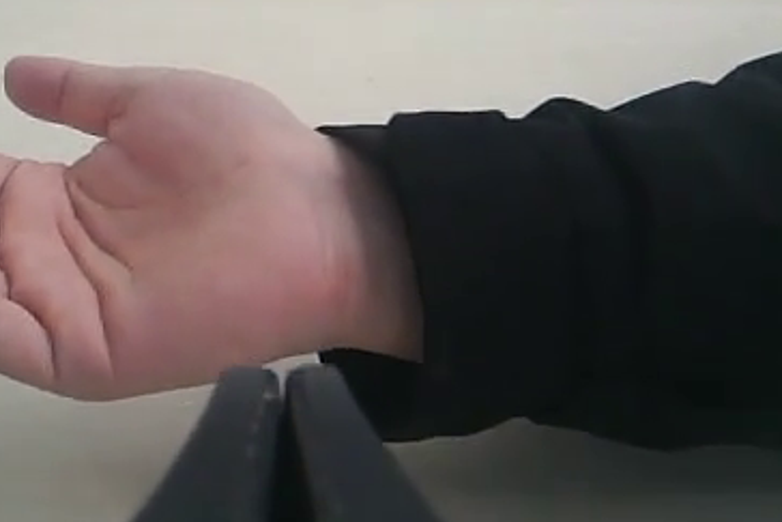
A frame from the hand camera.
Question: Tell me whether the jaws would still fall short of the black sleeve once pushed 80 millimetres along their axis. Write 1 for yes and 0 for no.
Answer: 1

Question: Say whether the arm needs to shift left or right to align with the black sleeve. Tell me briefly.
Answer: Compared with the jaws, the black sleeve is off to the right.

